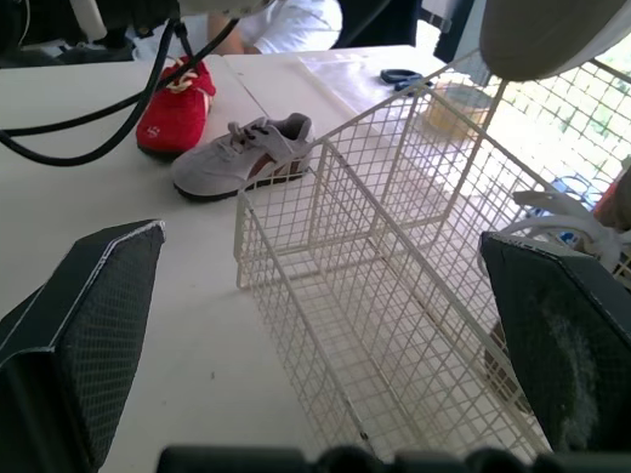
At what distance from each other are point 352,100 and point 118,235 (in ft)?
2.14

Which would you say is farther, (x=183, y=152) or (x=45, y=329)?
(x=183, y=152)

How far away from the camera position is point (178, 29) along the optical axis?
0.29 m

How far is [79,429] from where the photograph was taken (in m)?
0.06

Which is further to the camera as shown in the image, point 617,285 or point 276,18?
point 276,18

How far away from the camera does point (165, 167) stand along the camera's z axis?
20.22 inches

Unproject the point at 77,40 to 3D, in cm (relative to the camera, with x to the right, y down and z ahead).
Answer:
(-12.4, -10.2, 23.6)

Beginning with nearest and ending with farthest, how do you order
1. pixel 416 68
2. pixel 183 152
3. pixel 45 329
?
pixel 45 329, pixel 183 152, pixel 416 68

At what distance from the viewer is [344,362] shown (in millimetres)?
371

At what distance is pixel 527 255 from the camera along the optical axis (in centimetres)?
8.4

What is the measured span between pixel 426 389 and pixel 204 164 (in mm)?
295

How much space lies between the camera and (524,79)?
271 mm

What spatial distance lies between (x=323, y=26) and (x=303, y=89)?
374mm

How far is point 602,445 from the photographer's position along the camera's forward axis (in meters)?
0.07

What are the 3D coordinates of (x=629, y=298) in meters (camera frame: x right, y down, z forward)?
(0.045, 0.009, 0.069)

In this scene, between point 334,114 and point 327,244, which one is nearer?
point 327,244

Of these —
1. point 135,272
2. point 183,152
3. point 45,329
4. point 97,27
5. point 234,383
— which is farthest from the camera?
point 183,152

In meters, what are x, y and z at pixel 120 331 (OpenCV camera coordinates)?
(-0.032, 0.015, 0.076)

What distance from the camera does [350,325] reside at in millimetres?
398

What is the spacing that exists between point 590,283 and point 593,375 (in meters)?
0.01

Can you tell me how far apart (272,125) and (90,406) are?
1.477 feet

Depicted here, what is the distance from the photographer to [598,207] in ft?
0.82

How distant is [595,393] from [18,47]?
0.27 metres
